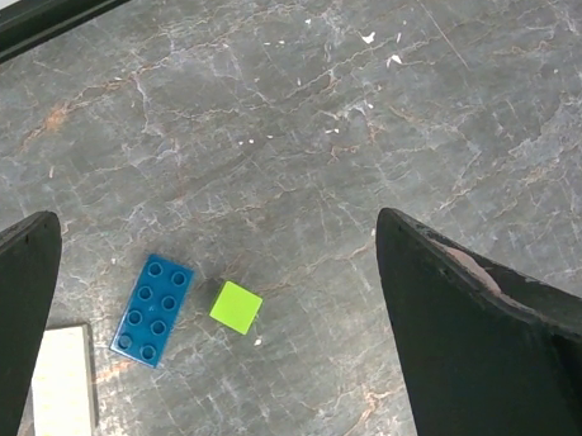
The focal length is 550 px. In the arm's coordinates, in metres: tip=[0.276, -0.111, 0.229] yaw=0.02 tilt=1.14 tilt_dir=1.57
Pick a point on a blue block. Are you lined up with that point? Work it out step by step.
Blue block: at (164, 280)
Going straight down, the gripper lands at: (201, 268)
Error right in the image ≈ -0.023 m
Error up in the image ≈ -0.008 m
Image right, in the arm's axes = (cos(yaw), sin(yaw)) = (cos(0.02), sin(0.02)) = (1.000, 0.020)
Image up, in the arm's axes = (-sin(yaw), cos(yaw)) = (-0.020, 1.000)
Move = error right × image right + error up × image up = -0.023 × (1.000, 0.020) + (-0.008) × (-0.020, 1.000) = (-0.023, -0.008) m
Goal = tip + move = (0.276, -0.111) + (-0.023, -0.008) = (0.253, -0.119) m
Distance to move = √((-0.023)² + (-0.008)²) = 0.024 m
Lined up (within 0.02 m)? 0.024 ≥ 0.02, so no
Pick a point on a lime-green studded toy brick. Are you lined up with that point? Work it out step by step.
Lime-green studded toy brick: at (235, 311)
Going straight down, the gripper lands at: (201, 268)
Error right in the image ≈ 0.020 m
Error up in the image ≈ -0.026 m
Image right, in the arm's axes = (cos(yaw), sin(yaw)) = (cos(0.02), sin(0.02)) = (1.000, 0.020)
Image up, in the arm's axes = (-sin(yaw), cos(yaw)) = (-0.020, 1.000)
Move = error right × image right + error up × image up = 0.020 × (1.000, 0.020) + (-0.026) × (-0.020, 1.000) = (0.021, -0.026) m
Goal = tip + move = (0.276, -0.111) + (0.021, -0.026) = (0.297, -0.137) m
Distance to move = √(0.021² + (-0.026)²) = 0.033 m
Lined up (within 0.02 m)? 0.033 ≥ 0.02, so no
